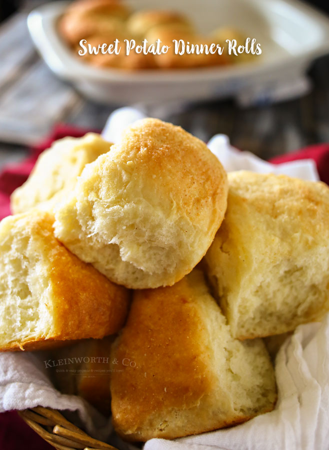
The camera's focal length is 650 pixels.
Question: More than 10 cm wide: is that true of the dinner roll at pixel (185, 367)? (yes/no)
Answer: No

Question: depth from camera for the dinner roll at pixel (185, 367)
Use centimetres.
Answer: 24.8 cm

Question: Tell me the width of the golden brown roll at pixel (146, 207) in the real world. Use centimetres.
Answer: 6.2 cm

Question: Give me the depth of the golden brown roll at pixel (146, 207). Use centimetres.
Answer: 23.7 cm

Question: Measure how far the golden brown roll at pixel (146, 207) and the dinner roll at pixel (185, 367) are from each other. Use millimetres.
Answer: 63 mm

